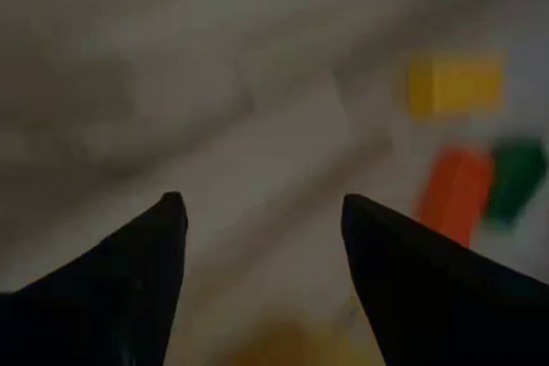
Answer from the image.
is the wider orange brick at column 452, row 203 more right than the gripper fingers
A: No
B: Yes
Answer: B
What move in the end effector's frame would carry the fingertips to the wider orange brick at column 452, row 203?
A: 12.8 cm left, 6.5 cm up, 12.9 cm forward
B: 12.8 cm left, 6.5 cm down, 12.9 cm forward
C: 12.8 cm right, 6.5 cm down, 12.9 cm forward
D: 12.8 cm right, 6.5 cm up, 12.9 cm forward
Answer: C
